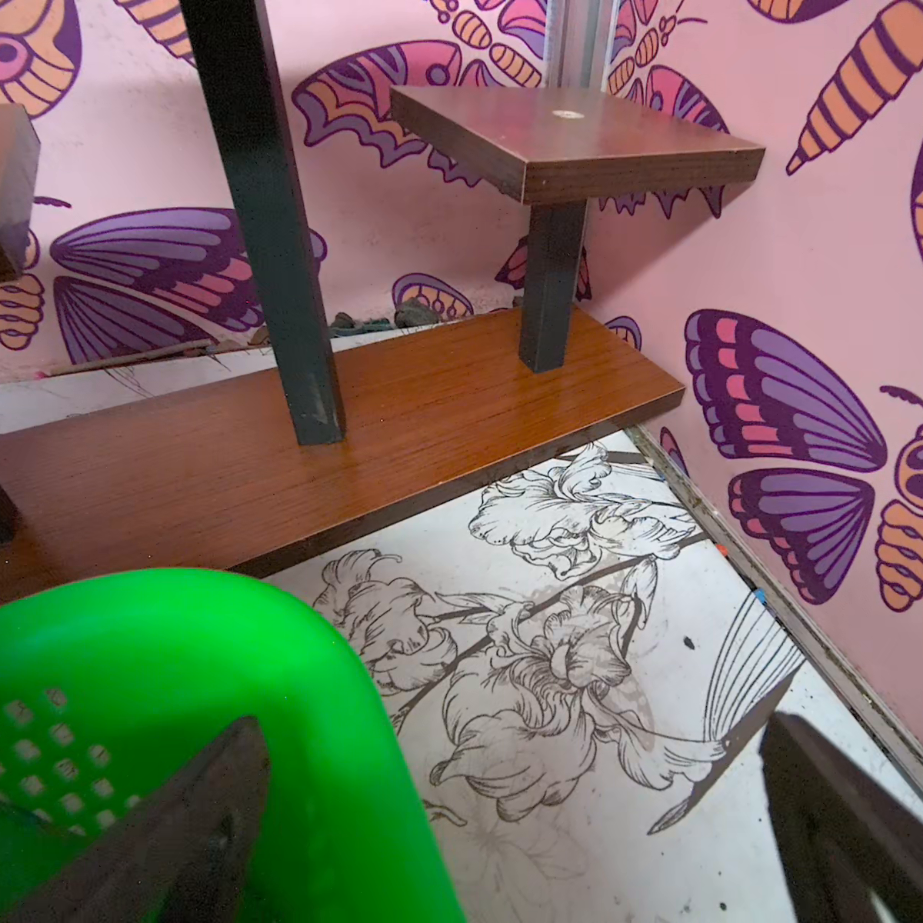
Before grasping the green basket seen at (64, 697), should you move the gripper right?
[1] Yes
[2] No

2

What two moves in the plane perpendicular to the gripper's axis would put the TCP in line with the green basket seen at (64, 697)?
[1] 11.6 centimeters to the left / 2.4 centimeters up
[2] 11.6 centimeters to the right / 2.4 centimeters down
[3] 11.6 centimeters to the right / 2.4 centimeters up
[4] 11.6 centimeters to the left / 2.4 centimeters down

4

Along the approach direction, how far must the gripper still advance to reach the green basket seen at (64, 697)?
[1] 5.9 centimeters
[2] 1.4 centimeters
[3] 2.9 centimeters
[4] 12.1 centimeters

3

